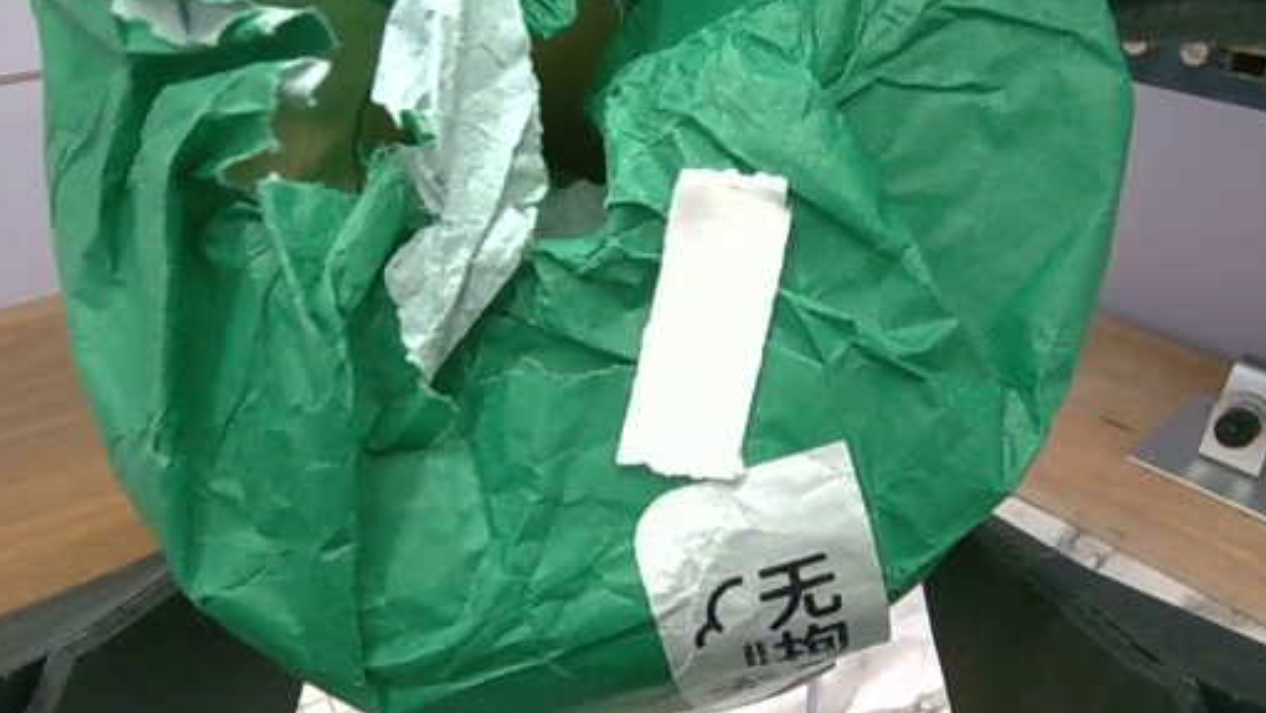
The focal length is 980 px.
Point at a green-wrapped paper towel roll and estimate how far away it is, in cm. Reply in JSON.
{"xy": [378, 326], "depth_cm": 8.1}
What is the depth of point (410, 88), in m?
0.077
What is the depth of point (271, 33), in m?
0.076
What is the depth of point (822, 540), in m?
0.084
